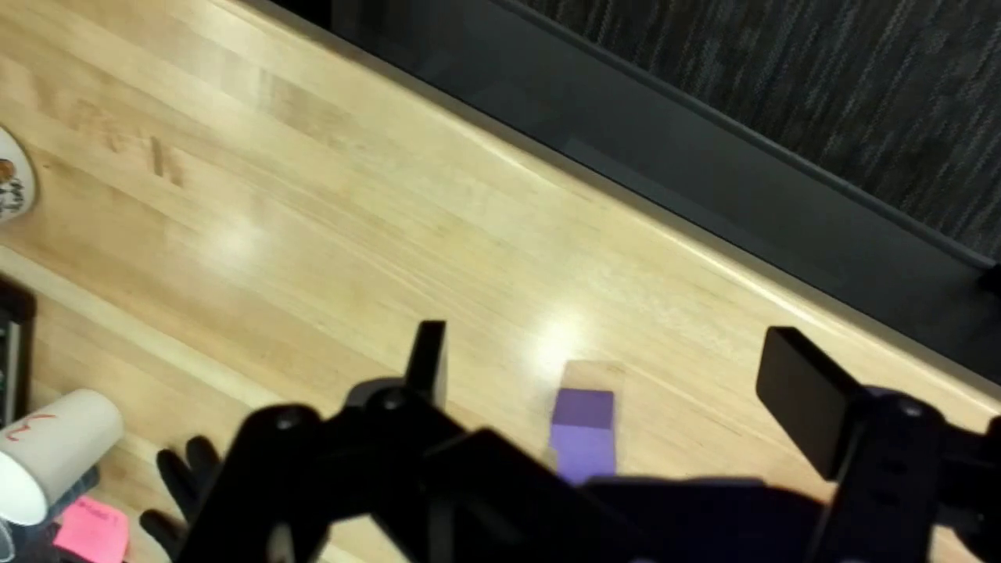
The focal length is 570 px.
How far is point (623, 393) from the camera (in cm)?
37.3
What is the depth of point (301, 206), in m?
0.376
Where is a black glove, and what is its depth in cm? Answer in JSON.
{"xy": [185, 479], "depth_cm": 50.6}
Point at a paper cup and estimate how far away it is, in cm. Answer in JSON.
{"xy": [60, 439], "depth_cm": 46.1}
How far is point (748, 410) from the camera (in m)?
0.357
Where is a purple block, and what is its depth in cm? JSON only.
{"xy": [582, 432], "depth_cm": 34.6}
